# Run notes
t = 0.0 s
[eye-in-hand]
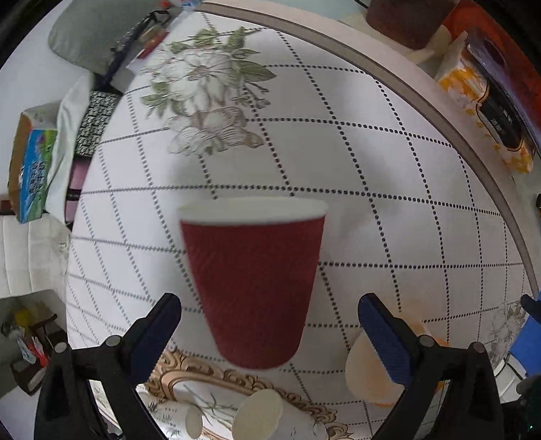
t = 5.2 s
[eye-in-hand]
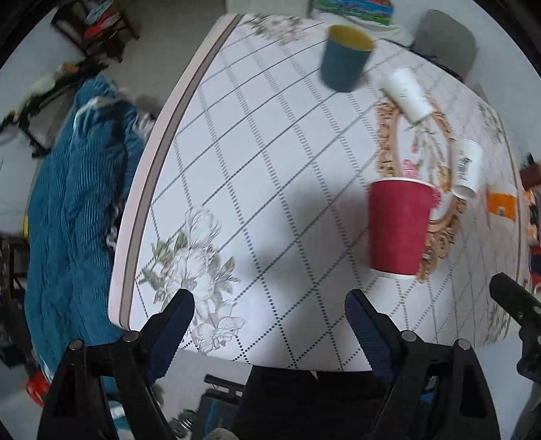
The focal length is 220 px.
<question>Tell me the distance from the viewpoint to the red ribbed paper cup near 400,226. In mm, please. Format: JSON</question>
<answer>{"value_mm": 206}</answer>
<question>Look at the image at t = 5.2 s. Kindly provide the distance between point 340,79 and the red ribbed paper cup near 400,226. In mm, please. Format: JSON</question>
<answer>{"value_mm": 243}</answer>
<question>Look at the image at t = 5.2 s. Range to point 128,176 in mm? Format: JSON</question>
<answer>{"value_mm": 671}</answer>
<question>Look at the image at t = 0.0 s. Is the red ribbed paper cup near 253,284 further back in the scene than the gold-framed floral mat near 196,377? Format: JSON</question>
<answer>{"value": false}</answer>
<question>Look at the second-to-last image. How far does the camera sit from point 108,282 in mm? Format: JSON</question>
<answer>{"value_mm": 200}</answer>
